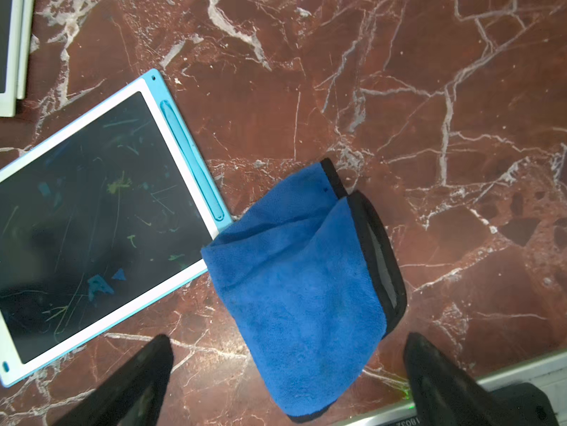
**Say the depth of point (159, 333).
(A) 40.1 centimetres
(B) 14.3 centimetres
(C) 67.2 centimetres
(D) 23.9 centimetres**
(D)

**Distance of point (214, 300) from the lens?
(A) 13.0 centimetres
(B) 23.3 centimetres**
(B)

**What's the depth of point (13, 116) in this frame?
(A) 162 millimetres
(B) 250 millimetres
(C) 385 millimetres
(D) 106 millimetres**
(B)

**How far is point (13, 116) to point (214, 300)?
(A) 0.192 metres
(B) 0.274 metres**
(B)

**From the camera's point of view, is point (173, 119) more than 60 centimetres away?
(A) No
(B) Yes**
(A)

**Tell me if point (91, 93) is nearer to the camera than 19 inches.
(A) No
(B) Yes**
(B)

